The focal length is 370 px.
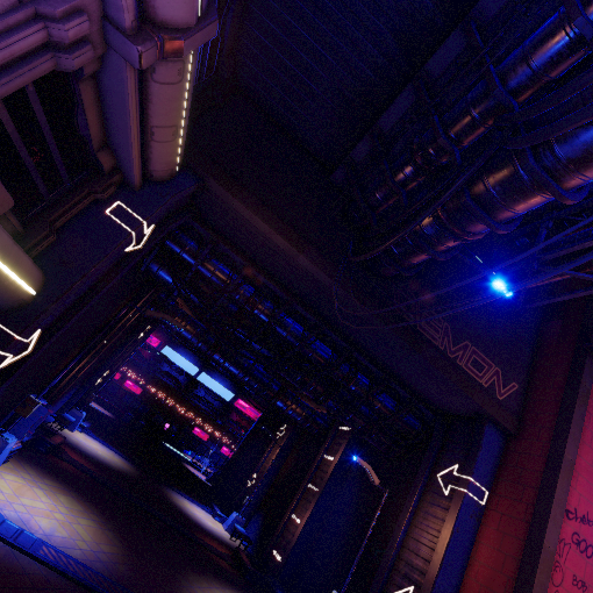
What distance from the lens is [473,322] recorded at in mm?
13327

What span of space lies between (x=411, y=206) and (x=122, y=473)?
803 inches

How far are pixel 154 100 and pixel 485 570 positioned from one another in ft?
48.6

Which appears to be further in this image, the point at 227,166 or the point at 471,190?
the point at 227,166

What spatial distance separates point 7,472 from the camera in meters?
12.0

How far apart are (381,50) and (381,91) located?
97 cm

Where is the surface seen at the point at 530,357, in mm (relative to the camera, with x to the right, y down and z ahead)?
(9240, 2381, 14022)

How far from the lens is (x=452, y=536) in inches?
444

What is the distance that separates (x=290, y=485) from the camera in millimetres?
24076

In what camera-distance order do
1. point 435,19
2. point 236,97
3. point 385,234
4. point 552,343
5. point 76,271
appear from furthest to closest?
1. point 552,343
2. point 236,97
3. point 385,234
4. point 76,271
5. point 435,19

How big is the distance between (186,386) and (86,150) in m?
39.7

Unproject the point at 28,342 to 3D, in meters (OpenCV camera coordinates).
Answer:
(-6.84, 1.15, 10.23)

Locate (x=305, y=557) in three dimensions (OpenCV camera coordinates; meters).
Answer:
(0.50, 12.22, 18.00)

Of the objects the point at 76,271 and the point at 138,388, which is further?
the point at 138,388

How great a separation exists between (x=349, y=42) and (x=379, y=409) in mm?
13095

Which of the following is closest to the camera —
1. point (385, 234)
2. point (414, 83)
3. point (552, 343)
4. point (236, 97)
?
point (414, 83)

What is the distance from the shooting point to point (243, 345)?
14.6 meters

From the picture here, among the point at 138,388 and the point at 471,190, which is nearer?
the point at 471,190

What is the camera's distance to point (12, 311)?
29.0 feet

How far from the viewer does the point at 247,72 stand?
37.5ft

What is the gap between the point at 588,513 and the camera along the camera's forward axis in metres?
10.6

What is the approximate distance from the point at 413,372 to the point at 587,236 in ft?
23.7

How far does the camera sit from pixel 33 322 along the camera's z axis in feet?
29.2
